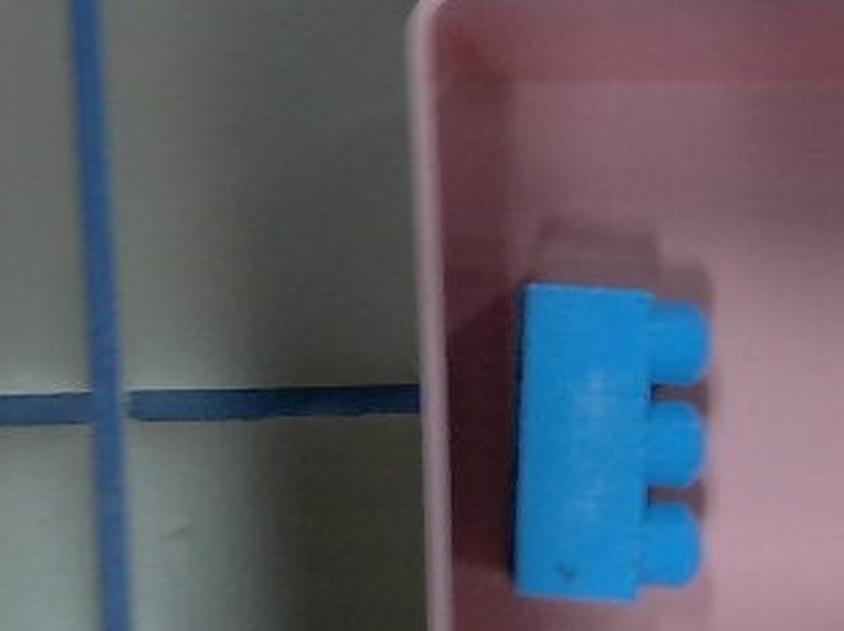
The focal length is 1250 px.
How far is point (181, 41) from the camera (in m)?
0.41
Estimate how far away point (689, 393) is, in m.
0.41
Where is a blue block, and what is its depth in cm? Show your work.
Location: (598, 441)
Edge pixels: (606, 600), (616, 292)
Size in pixels = √((616 - 606)² + (600 - 292)²) = 308 px
Real size ≈ 9.3 cm
Depth = focal length × real size / size in pixels = 1250 × 9.3 / 308 = 37.7 cm
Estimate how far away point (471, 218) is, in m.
0.41
